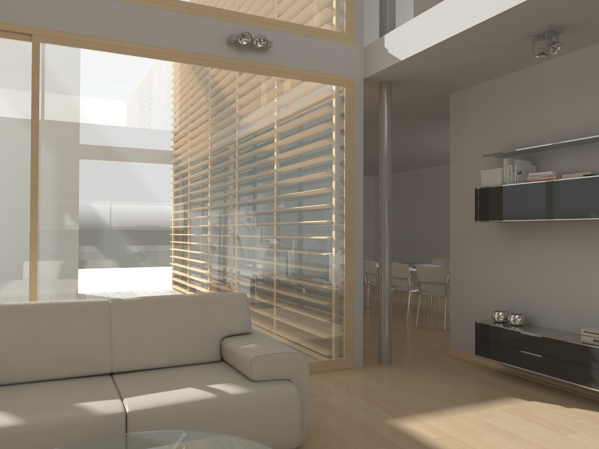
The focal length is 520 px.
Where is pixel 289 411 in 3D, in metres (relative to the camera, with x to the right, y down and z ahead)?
(-0.05, 1.01, 2.80)

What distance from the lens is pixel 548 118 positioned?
434 centimetres

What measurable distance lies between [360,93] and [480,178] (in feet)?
4.66

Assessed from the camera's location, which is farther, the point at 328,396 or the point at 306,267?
the point at 306,267

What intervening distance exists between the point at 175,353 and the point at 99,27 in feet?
8.13

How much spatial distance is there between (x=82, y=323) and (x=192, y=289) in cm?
122

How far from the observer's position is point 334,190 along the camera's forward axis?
4.74 meters

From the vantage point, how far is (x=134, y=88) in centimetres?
398

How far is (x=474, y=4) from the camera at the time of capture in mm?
3619

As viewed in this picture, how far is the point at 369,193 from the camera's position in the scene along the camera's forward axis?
13295 mm

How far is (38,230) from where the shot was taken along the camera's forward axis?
3.68m

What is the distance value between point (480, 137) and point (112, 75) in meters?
3.37

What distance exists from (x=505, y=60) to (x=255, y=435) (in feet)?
11.7

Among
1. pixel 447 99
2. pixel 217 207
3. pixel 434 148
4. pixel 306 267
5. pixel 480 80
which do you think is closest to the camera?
pixel 217 207

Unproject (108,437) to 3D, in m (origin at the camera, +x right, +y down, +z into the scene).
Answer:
(-0.82, 0.91, 2.23)

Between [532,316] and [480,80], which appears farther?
[480,80]

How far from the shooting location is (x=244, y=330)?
3391 millimetres

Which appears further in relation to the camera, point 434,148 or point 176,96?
point 434,148

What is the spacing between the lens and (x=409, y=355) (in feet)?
17.3

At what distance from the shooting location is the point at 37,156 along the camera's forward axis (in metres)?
3.67

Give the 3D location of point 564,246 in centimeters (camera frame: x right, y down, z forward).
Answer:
(215, 18, 419)

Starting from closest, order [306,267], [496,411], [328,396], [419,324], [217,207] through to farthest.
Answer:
1. [496,411]
2. [328,396]
3. [217,207]
4. [306,267]
5. [419,324]

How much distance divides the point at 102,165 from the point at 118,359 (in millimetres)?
1556
